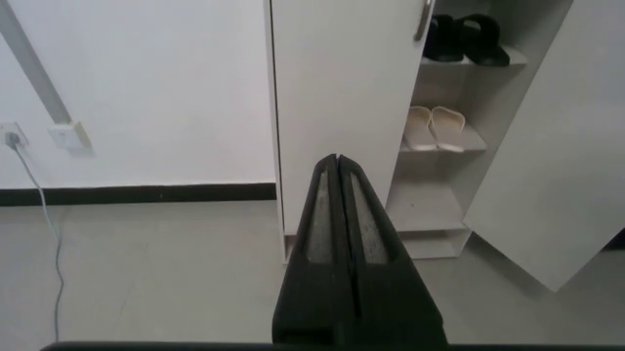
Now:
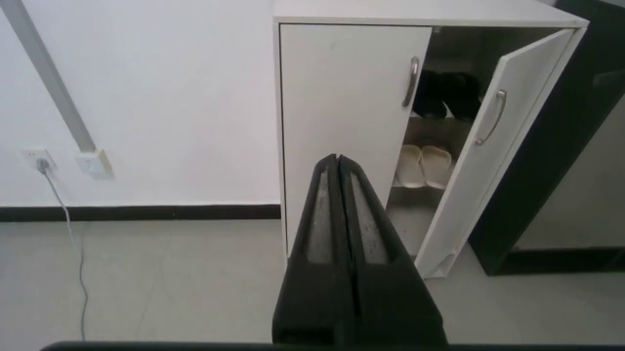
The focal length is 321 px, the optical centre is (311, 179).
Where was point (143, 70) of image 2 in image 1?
[118, 24]
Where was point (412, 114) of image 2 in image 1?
[423, 60]
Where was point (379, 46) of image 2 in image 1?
out of view
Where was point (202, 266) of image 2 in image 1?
[191, 250]
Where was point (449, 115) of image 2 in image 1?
[466, 61]
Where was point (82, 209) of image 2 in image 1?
[60, 190]
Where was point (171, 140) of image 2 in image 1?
[154, 109]
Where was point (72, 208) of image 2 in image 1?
[49, 189]
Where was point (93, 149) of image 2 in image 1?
[68, 121]
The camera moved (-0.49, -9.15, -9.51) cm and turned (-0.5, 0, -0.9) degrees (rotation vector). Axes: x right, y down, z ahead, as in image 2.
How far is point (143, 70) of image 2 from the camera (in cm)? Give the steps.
Match in image 1: (118, 24)
Lens distortion: small
With the camera's turn undone = (118, 24) rotated by (0.5, 0, 0.9) degrees = (120, 17)
Parallax in y = 17 - 70 = -53 px
Pixels from centre = 17 - 179 = -162 px
Depth = (focal length · move down - pixels from centre · move ahead) / parallax = (321 · (-9.15) - (-162) · (-9.51)) / (-53) = (-2937.15 - 1540.62) / (-53) = -4477.77 / (-53) = 84.5 cm
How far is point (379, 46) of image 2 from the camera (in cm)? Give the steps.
Match in image 1: out of view, so can't triangulate
Depth by eye ≈ 53.5 cm
